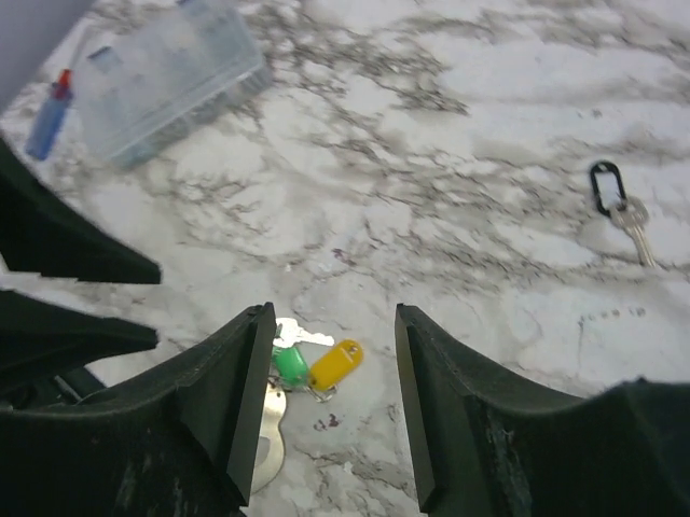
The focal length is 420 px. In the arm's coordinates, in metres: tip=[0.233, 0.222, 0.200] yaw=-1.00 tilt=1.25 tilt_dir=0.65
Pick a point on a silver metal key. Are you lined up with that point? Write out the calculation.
Silver metal key: at (631, 215)
Going straight down, the gripper lands at: (402, 374)
Error right in the image ≈ 0.179 m
Error up in the image ≈ 0.107 m
Image right, in the arm's axes = (cos(yaw), sin(yaw)) = (cos(-1.00), sin(-1.00)) = (0.540, -0.841)
Image up, in the arm's axes = (-sin(yaw), cos(yaw)) = (0.841, 0.540)
Move = error right × image right + error up × image up = 0.179 × (0.540, -0.841) + 0.107 × (0.841, 0.540) = (0.187, -0.093) m
Goal = tip + move = (0.233, 0.222) + (0.187, -0.093) = (0.420, 0.129) m
Length of the move = √(0.187² + (-0.093)²) = 0.209 m
Lined up (within 0.02 m)? 0.209 ≥ 0.02, so no
